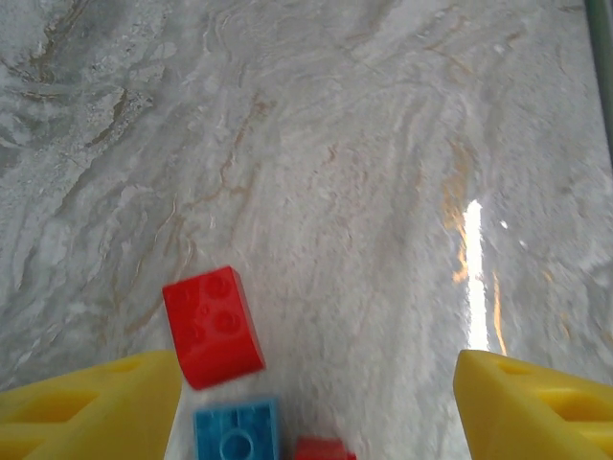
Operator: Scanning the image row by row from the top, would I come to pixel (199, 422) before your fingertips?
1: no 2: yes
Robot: 1
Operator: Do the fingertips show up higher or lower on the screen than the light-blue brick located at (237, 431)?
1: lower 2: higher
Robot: 2
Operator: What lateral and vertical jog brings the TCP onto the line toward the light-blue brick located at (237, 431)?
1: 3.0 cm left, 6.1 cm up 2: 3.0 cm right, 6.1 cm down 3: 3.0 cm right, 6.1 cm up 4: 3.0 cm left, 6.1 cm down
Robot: 4
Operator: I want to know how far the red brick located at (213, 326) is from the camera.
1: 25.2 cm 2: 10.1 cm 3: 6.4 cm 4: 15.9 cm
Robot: 4
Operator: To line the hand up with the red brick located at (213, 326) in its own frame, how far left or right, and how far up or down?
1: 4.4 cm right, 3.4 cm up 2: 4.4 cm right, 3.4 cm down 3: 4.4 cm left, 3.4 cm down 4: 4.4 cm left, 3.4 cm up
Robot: 3
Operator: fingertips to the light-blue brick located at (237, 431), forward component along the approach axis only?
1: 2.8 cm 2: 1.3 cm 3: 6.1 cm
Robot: 1
